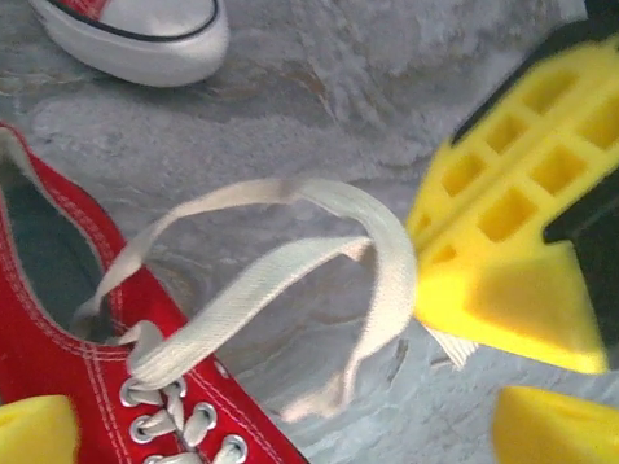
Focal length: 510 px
distance from fingertips to the marble? Give it in centimetres. Just the number.

31.6

how far forward must the claw go to be level with the shoe near (x=183, y=458)
Give it in centimetres. Just the number.

5.8

The shoe near (x=183, y=458), left or right of the fingertips, and how much? Give it in centimetres.

3.3 to the left

